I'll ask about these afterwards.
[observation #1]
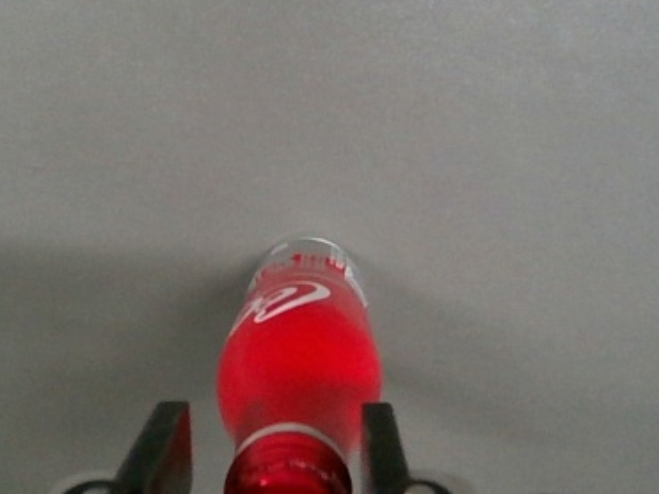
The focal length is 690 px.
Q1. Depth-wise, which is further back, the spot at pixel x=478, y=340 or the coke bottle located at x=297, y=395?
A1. the spot at pixel x=478, y=340

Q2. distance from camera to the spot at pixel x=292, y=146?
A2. 308 mm

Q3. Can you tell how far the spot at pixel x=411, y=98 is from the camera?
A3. 306 mm

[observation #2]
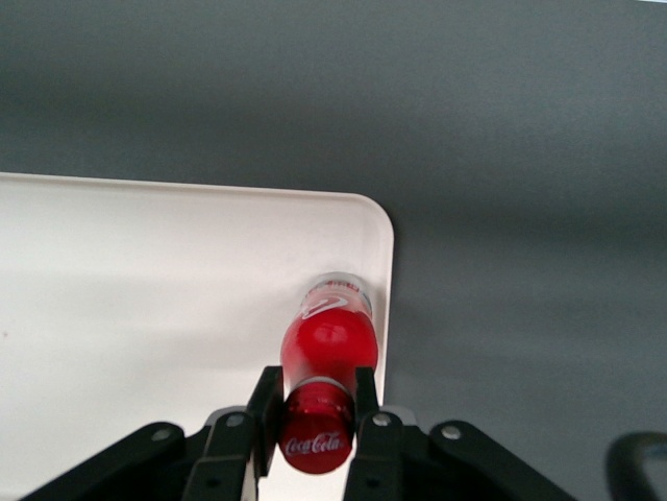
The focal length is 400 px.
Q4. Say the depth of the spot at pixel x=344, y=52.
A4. 320 mm

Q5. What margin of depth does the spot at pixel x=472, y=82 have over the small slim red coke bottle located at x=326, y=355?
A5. 142 mm

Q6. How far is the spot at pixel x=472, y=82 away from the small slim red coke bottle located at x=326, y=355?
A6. 258 mm

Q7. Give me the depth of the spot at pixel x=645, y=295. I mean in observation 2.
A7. 331 mm

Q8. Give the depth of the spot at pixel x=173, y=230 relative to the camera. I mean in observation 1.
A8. 315 mm

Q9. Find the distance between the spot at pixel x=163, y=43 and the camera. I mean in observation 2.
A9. 316 mm

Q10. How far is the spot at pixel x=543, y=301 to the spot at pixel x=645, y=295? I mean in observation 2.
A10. 87 mm

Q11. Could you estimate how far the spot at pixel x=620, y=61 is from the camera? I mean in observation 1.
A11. 304 mm

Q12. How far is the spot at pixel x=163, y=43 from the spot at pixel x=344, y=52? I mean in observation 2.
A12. 144 mm

